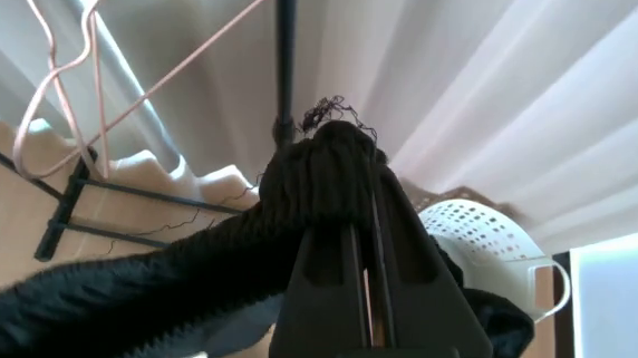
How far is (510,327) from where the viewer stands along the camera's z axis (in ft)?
2.958

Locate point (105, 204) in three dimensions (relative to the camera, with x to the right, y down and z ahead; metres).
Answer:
(-0.739, 0.089, 1.261)

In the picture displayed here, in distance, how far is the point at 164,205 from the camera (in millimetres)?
1280

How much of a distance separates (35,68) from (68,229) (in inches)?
23.09

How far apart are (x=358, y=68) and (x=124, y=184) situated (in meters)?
0.986

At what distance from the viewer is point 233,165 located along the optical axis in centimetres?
132.0

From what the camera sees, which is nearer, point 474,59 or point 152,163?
point 474,59

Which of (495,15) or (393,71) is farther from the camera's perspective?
(393,71)

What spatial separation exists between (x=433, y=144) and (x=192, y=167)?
0.787 metres

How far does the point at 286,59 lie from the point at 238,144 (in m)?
0.672

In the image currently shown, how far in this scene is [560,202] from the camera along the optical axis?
0.981 meters

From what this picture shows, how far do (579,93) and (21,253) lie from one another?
5.141 feet

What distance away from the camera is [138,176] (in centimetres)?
131.0

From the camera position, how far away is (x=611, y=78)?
1.823 feet

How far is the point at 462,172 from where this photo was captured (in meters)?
0.919

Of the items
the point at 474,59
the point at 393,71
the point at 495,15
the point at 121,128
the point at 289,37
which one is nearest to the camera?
the point at 289,37

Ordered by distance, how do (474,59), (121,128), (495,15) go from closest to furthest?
(495,15), (474,59), (121,128)

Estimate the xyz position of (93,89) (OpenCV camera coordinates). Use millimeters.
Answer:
(-602, -238, 977)

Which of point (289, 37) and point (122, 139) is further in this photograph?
point (122, 139)

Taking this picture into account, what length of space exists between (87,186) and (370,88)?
3.497 feet

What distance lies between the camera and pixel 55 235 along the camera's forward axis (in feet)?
3.912

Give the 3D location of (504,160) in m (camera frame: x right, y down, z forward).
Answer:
(0.442, -0.045, 0.844)

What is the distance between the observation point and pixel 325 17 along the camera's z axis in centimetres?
59.7
